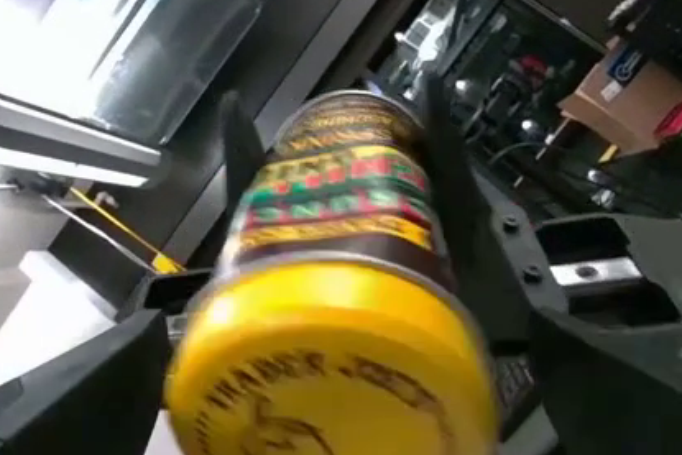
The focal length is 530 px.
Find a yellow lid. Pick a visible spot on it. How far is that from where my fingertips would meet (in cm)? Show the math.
Where the fingertips would meet: at (350, 329), depth: about 10.9 cm
Yellow lid: at (331, 393), depth: about 7.8 cm
Forward = object depth - fingertip depth = 7.8 - 10.9 = -3.1 cm
Right of the fingertips: about -0.6 cm
Down from the fingertips: about 0.4 cm
Total distance = sqrt(forward^2 + right^2 + down^2) = sqrt((-3.1)^2 + (-0.6)^2 + 0.4^2) = 3.2 cm
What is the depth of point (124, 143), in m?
2.00
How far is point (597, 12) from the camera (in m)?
2.43
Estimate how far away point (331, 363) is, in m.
0.07
